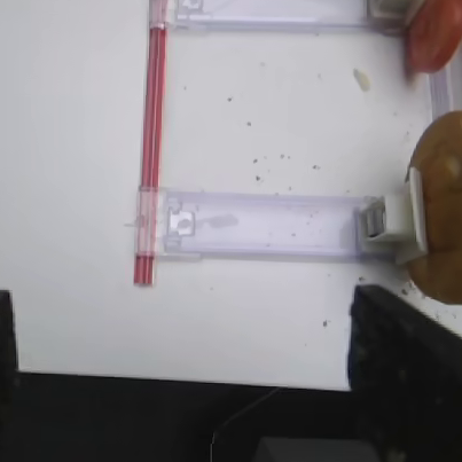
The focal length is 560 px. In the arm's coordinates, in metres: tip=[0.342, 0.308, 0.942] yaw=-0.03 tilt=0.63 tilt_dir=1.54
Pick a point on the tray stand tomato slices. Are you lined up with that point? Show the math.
Tray stand tomato slices: pixel (439, 24)
Where the gripper would land if lowered vertically: (178, 338)
Offset right in the picture: about 0.135 m
Offset up in the picture: about 0.155 m
Picture right, in the arm's axes = (cos(yaw), sin(yaw)) = (cos(-0.03), sin(-0.03)) = (1.000, -0.030)
Picture up, in the arm's axes = (-sin(yaw), cos(yaw)) = (0.030, 1.000)
Move = offset right * picture right + offset up * picture up = 0.135 * (1.000, -0.030) + 0.155 * (0.030, 1.000) = (0.140, 0.151) m
Target = tip + move = (0.342, 0.308) + (0.140, 0.151) = (0.482, 0.459) m
Length of the move = sqrt(0.140^2 + 0.151^2) = 0.206 m
Lined up (within 0.02 m)? 0.206 >= 0.02, so no
